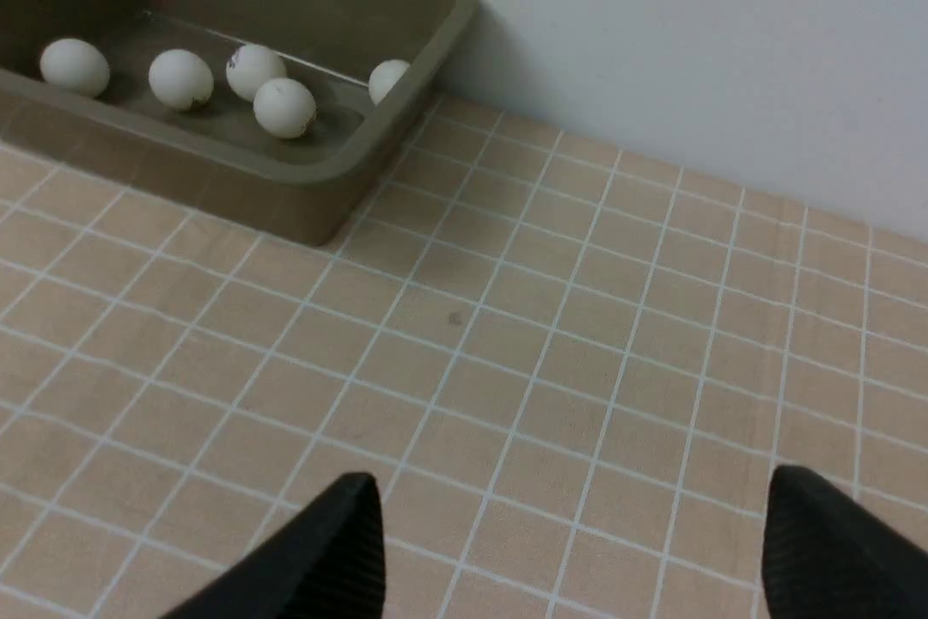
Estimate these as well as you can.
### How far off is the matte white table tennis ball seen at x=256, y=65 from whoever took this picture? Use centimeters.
53.3 cm

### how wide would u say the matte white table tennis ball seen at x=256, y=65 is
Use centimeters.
3.8 cm

